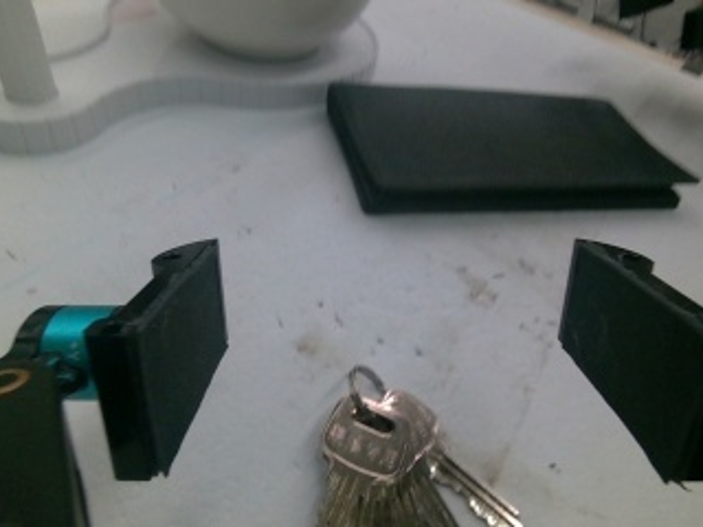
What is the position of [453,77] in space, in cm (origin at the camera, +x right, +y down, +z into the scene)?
(7.2, -13.1, 33.7)

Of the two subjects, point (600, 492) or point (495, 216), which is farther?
point (495, 216)

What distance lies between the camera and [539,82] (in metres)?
0.362

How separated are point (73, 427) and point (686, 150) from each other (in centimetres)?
38.5

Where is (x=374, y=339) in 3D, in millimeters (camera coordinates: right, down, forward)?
(8, 27, 168)

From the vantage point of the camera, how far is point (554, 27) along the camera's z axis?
46.7 centimetres

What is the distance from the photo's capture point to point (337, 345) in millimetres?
163

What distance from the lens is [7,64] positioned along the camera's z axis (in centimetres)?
19.5

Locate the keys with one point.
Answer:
(381,462)

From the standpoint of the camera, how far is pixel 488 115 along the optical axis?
263 mm

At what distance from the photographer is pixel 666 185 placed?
0.817 ft

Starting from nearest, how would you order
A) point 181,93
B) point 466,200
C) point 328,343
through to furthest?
point 328,343 → point 466,200 → point 181,93

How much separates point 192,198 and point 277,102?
0.089 m

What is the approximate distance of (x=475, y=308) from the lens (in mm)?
188

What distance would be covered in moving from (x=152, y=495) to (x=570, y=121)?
276 millimetres

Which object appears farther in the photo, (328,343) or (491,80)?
(491,80)

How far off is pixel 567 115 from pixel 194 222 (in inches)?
8.83

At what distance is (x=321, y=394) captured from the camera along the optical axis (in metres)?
0.150
